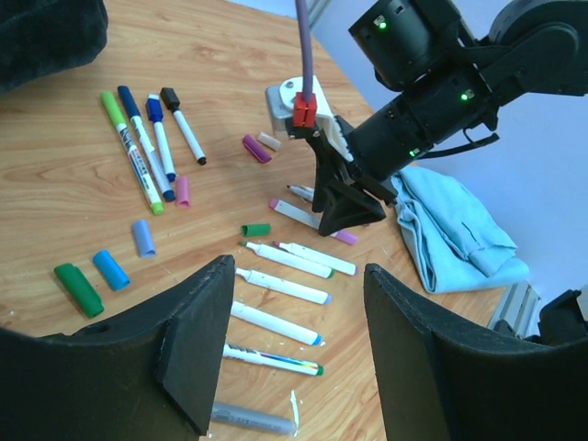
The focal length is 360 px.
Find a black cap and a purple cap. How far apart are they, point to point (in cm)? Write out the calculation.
Black cap: pixel (170, 98), depth ≈ 39.7 cm
Purple cap: pixel (250, 142), depth ≈ 44.2 cm
Offset in the image plane ≈ 9.2 cm
Depth offset = 44.2 - 39.7 = 4.5 cm
Straight-line distance = sqrt(offset in the image plane^2 + depth offset^2) = sqrt(9.2^2 + 4.5^2) = 10.2 cm
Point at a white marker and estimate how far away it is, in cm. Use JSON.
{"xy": [242, 311], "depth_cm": 30.5}
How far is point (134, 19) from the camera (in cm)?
46.0
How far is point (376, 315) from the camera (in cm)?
12.1
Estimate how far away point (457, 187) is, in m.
0.689
